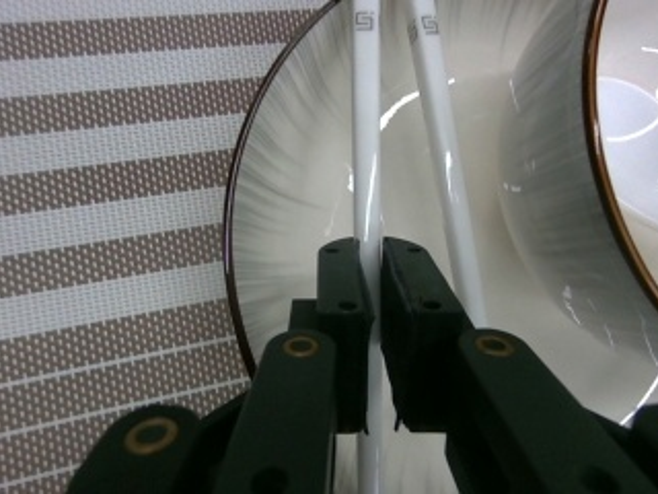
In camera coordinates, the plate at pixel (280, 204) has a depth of 12 centimetres.
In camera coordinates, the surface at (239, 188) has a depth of 11 centimetres.
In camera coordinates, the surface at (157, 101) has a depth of 14 centimetres.
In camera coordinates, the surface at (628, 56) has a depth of 13 centimetres.
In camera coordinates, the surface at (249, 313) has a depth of 11 centimetres.
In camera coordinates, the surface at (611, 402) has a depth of 15 centimetres.
